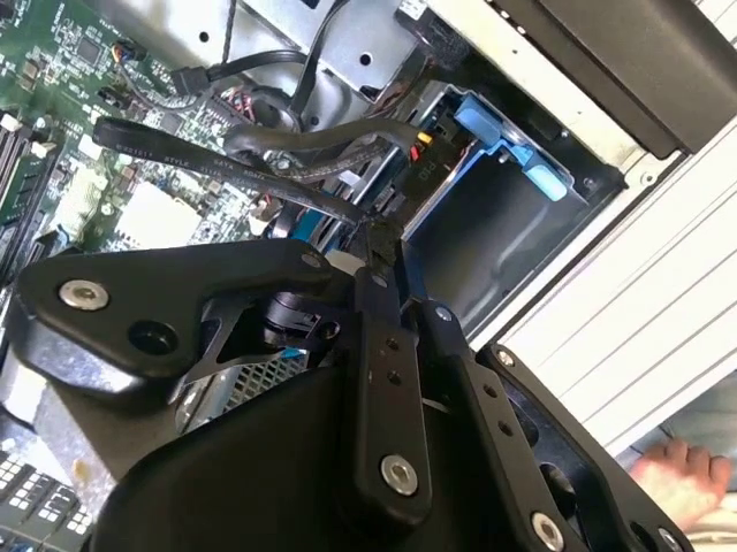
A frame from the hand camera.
(1) what depth is the point at (x=31, y=366) at
Solution: Looks like 65 millimetres.
(2) Work out how far the point at (x=463, y=244) is from the point at (x=314, y=445).
Solution: Around 189 millimetres.
(3) The point at (x=476, y=438) — depth?
Solution: That's 79 millimetres.
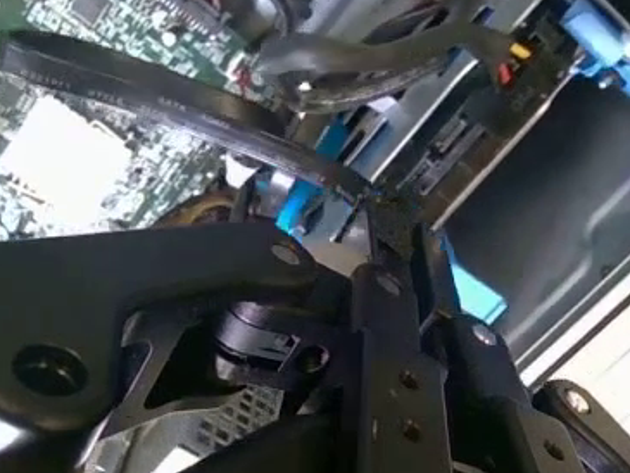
(4) what depth is the point at (x=622, y=446) at
Solution: Looks like 103 millimetres.
(5) Work out how far the point at (x=171, y=157) is from the point at (x=47, y=209).
Solution: Around 65 millimetres.
(6) The point at (x=171, y=157) — depth?
Solution: That's 324 millimetres.
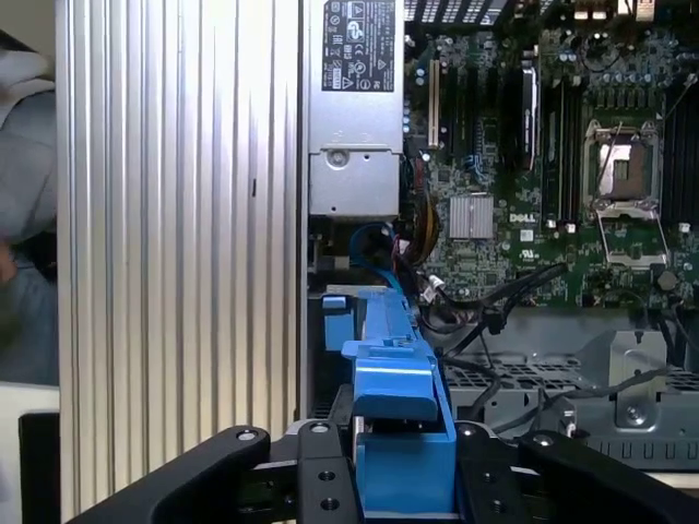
(7) what depth is the point at (x=662, y=102) at
Solution: Looks like 435 millimetres.
(8) Work out how far the point at (x=350, y=86) is from the point at (x=248, y=124).
Solution: Around 204 millimetres.
(9) The point at (x=350, y=86) — depth?
Solution: That's 297 millimetres.
